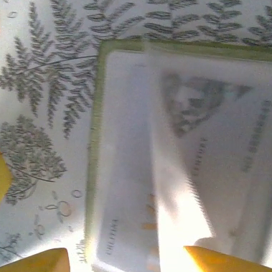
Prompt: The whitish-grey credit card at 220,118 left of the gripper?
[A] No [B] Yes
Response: A

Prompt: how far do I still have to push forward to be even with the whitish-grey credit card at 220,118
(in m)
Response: 0.022 m

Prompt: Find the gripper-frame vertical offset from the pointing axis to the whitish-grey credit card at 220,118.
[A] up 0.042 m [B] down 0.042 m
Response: A

